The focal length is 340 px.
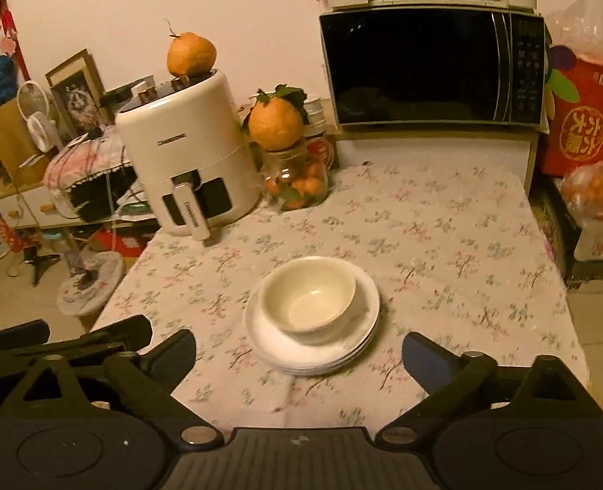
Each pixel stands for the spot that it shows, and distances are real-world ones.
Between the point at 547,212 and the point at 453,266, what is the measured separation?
0.562m

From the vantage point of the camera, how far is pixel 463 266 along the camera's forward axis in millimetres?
474

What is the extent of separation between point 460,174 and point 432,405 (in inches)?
27.72

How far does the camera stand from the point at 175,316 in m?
0.509

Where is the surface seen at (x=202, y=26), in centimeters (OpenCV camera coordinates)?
(-30.0, -66.7, 85.7)

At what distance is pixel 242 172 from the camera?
25.12 inches

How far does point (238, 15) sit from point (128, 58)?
444 mm

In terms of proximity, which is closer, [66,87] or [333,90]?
[333,90]

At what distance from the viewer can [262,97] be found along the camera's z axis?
55.5 cm

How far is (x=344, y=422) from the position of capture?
33.5 centimetres

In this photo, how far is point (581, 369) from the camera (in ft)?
0.969

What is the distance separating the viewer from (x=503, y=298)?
414mm

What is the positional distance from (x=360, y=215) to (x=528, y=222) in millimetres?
312

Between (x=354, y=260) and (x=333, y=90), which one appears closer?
(x=354, y=260)

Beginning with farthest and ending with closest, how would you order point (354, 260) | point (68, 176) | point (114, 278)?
point (68, 176)
point (114, 278)
point (354, 260)

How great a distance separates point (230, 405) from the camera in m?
0.375

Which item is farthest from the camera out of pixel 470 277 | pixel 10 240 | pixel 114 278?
pixel 10 240

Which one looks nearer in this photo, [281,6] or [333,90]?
[333,90]

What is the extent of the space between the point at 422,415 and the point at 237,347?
16.15 inches

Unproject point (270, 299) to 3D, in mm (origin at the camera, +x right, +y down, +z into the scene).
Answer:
(-38, 67, 416)

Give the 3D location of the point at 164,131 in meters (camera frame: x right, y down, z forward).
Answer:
(-0.234, -0.195, 0.531)

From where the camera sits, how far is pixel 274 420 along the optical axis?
35.0 centimetres

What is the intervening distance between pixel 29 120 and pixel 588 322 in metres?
2.020
